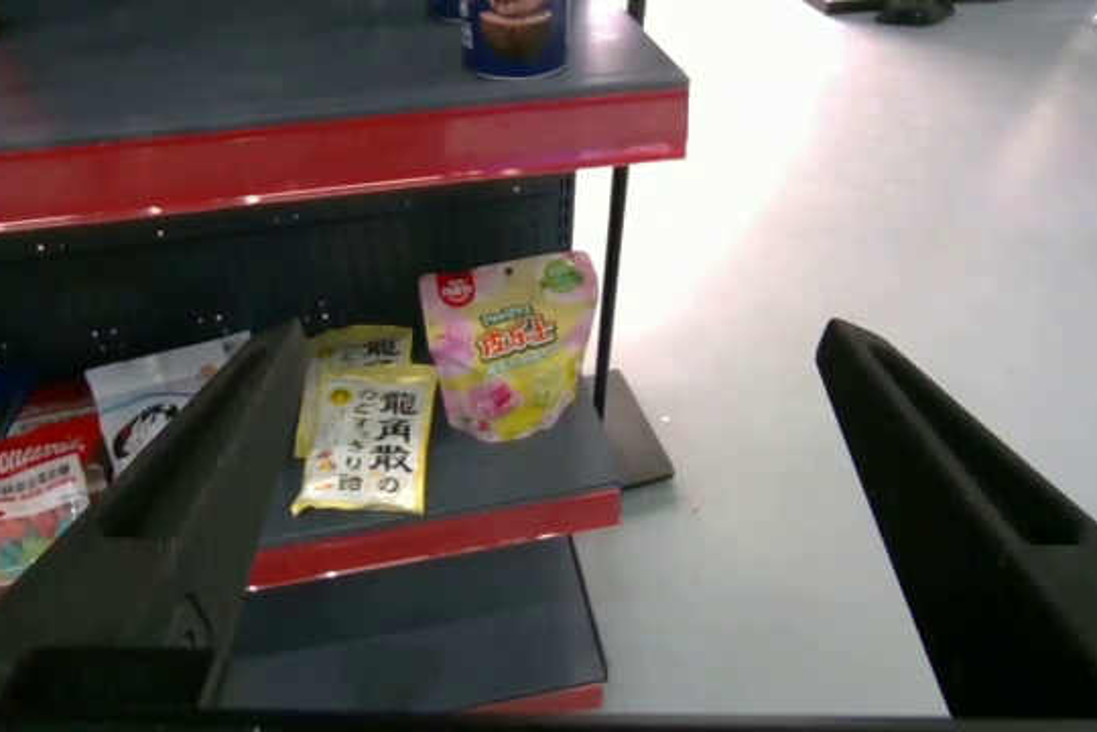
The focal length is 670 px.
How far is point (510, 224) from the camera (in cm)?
83.5
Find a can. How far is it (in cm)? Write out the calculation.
Position in the image: (531, 33)
Endpoints: (462, 39), (567, 39)
Apparent size = 567 − 462 = 105 px
Actual size ≈ 6.2 cm
Distance = focal length × actual size ÷ apparent size = 670 × 6.2 ÷ 105 = 39.6 cm
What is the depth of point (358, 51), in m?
0.433
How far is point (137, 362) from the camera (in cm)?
73.5
